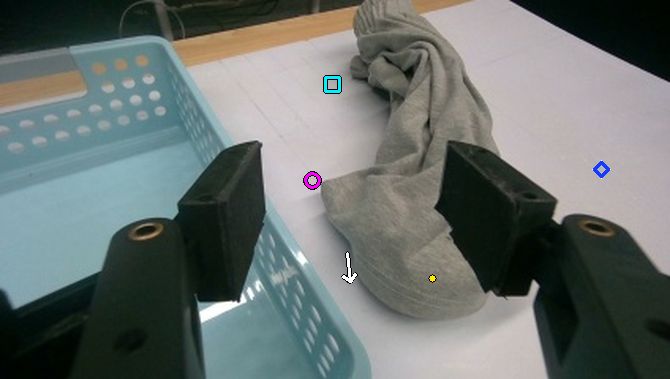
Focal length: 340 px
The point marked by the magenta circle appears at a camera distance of 30.0 cm.
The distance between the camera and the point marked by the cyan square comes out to 39.6 cm.
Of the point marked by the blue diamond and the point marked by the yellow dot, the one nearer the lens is the point marked by the yellow dot.
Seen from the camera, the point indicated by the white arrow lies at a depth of 24.4 cm.
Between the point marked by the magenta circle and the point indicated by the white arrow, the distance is 9.7 cm.
